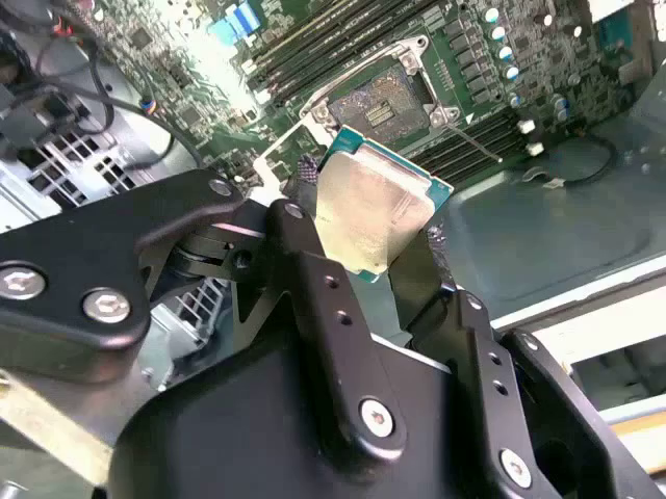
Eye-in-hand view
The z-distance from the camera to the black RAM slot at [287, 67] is 28.6 centimetres.
